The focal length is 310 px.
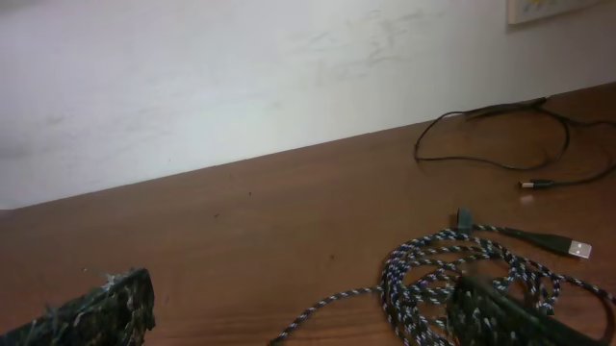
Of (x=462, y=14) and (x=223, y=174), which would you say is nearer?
(x=462, y=14)

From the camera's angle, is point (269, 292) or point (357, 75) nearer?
point (269, 292)

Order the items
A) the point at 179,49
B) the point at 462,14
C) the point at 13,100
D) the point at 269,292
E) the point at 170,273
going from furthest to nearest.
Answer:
the point at 13,100
the point at 179,49
the point at 462,14
the point at 170,273
the point at 269,292

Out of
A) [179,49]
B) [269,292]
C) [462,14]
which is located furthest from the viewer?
[179,49]

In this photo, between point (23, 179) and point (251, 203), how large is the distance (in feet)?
1.982

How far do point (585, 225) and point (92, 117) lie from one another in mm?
795

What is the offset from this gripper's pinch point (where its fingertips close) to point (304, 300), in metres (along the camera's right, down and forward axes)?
(0.000, 0.091, 0.212)

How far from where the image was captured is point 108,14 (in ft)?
1.756

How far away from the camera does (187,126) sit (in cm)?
63.0

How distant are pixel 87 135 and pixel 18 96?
138 millimetres

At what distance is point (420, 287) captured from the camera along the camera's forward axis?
284 millimetres

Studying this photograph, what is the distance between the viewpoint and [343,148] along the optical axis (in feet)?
1.928

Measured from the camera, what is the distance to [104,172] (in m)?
0.693

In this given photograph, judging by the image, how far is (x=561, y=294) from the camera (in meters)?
0.251

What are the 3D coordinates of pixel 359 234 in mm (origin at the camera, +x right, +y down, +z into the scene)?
(64, 74, 371)

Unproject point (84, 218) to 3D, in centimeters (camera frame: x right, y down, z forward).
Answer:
(-42.5, 9.0, 59.6)

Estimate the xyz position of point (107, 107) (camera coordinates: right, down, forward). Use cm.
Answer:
(-39.4, -13.0, 61.8)

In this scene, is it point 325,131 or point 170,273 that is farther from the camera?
point 325,131

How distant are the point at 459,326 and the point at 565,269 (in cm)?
25.6

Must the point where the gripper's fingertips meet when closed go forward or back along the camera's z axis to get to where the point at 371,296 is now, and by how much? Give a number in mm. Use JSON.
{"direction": "forward", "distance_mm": 198}

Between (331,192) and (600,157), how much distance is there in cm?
34.1

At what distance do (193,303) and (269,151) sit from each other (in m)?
0.366

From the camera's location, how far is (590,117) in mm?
472

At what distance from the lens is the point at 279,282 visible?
336 millimetres

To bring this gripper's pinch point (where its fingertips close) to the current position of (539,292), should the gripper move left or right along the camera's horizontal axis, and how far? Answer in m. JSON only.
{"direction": "right", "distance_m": 0.191}

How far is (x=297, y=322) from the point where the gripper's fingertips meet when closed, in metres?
0.217

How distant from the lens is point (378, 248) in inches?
13.52
